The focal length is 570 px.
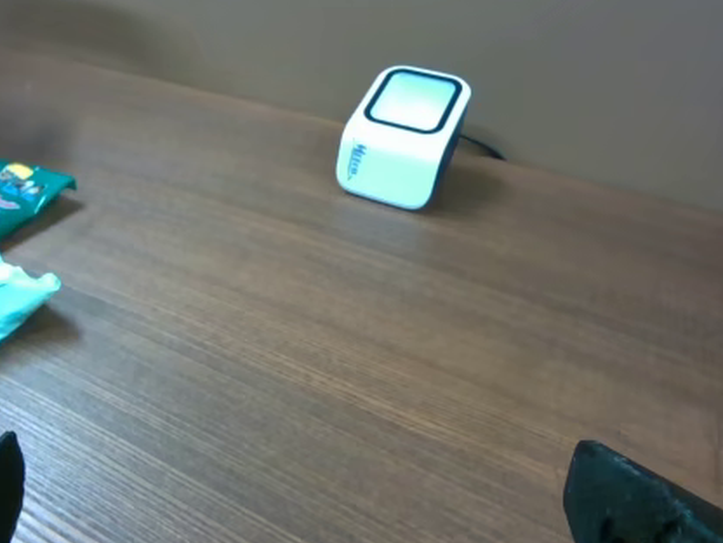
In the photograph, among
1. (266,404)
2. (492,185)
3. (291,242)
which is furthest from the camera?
(492,185)

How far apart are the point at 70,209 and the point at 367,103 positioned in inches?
10.86

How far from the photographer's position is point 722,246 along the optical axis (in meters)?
0.523

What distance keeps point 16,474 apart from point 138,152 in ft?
1.656

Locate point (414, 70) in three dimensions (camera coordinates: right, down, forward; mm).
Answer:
(49, -191, 542)

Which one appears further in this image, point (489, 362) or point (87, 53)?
point (87, 53)

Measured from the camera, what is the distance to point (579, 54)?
0.546 metres

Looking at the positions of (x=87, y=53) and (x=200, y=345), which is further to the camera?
(x=87, y=53)

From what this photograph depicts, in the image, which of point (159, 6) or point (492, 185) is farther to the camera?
point (159, 6)

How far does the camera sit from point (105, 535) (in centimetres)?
24.0

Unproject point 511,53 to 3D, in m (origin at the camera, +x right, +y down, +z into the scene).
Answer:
(0.145, -0.213, 0.564)

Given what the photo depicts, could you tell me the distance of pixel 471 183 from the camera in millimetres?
567

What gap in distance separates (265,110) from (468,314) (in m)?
0.391

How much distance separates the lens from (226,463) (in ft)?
0.912

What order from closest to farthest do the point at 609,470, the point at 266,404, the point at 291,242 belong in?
the point at 609,470 < the point at 266,404 < the point at 291,242

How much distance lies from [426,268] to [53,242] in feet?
0.936

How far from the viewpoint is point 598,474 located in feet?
0.299

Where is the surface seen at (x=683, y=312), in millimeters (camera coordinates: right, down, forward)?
(232, 29, 437)

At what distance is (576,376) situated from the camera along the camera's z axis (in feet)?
1.200

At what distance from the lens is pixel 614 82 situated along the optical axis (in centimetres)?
54.9

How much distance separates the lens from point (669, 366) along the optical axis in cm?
38.6

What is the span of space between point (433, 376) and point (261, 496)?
0.129 meters
